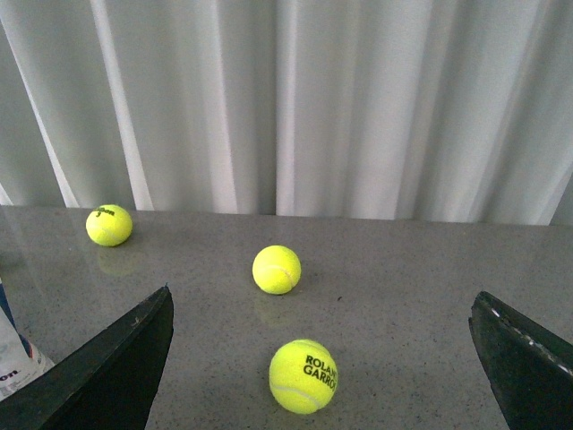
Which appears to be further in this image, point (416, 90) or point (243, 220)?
point (243, 220)

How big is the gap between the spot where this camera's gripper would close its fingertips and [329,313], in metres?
0.39

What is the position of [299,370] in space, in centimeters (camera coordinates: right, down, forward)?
(1.2, 14.0, 33.0)

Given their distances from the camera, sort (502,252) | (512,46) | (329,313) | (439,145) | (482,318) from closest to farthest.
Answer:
1. (482,318)
2. (329,313)
3. (512,46)
4. (502,252)
5. (439,145)

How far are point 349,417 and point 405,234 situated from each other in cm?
37.8

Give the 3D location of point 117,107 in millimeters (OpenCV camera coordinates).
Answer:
(-280, -184, 587)

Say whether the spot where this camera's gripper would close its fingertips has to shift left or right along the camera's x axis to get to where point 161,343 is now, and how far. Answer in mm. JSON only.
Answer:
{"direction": "left", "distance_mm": 40}

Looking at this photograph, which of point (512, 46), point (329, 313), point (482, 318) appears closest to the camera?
point (482, 318)

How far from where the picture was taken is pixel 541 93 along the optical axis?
58.9 centimetres

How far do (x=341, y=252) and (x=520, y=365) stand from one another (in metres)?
0.52

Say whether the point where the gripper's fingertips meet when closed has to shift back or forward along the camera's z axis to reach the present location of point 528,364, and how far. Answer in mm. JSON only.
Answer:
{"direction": "back", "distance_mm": 23}

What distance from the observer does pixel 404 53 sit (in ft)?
1.77

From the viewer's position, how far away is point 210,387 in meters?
0.38

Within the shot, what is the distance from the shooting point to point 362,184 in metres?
0.68

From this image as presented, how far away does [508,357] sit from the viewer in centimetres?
8.3

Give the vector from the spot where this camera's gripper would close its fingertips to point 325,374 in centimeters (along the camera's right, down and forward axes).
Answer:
(2.8, 12.4, 23.3)

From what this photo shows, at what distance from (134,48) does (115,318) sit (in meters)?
0.40

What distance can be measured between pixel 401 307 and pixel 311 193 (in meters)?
0.28

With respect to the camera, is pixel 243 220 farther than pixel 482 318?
Yes

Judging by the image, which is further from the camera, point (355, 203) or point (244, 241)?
point (355, 203)

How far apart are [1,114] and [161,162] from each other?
29.3 cm

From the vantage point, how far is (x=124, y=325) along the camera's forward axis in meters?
0.08

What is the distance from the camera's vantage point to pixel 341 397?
36.8 cm

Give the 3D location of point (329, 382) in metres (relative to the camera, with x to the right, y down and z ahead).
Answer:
(0.040, 0.154, 0.333)

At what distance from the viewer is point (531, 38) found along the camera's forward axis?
517mm

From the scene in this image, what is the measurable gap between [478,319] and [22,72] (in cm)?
70.7

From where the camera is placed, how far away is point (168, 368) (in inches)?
15.54
